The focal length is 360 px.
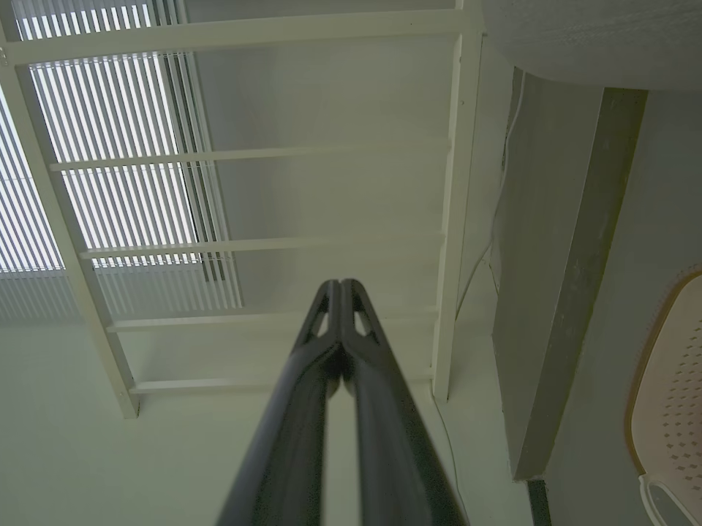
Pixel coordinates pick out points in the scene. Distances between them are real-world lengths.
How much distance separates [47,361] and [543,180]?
1444 mm

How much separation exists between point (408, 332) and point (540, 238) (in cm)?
43.8

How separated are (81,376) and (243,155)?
87.4 centimetres

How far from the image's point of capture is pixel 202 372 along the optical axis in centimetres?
99.6

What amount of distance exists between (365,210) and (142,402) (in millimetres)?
846

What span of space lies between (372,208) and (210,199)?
44.6 cm

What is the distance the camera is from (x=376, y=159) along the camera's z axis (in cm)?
96.7

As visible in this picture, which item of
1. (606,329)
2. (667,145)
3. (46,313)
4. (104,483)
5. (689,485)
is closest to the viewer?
(689,485)

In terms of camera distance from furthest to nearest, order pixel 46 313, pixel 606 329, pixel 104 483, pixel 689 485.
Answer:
1. pixel 46 313
2. pixel 104 483
3. pixel 606 329
4. pixel 689 485

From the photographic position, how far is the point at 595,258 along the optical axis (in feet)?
2.155

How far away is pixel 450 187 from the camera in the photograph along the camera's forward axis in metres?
0.733

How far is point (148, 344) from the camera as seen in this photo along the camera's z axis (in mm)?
1022

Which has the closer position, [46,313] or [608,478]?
[608,478]

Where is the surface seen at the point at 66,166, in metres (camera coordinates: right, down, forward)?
(-0.590, -0.201, 0.685)

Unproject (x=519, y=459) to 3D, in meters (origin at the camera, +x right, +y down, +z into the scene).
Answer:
(0.413, 0.483, 0.877)

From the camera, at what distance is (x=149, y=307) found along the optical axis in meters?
1.062

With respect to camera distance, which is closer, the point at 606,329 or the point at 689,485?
the point at 689,485

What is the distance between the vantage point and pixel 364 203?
1.021 meters

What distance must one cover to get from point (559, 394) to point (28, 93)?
1259 millimetres

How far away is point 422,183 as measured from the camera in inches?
39.45

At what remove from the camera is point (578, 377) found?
0.761m

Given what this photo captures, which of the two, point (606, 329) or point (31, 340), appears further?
point (31, 340)

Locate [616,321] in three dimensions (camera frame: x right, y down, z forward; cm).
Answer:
(47.6, 10.4, 64.7)
